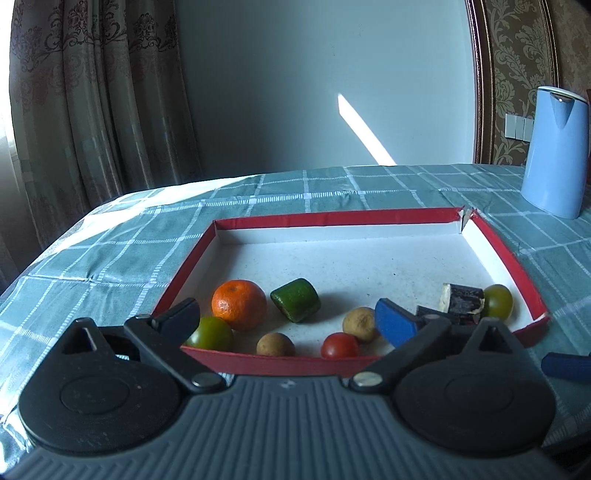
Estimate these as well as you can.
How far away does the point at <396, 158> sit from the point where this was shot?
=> 1010 millimeters
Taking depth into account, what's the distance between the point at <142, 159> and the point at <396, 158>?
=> 976 millimeters
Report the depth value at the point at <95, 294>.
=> 265 millimeters
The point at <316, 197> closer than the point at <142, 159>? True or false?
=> true
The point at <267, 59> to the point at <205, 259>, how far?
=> 1001 millimeters
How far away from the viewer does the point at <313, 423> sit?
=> 46 millimeters
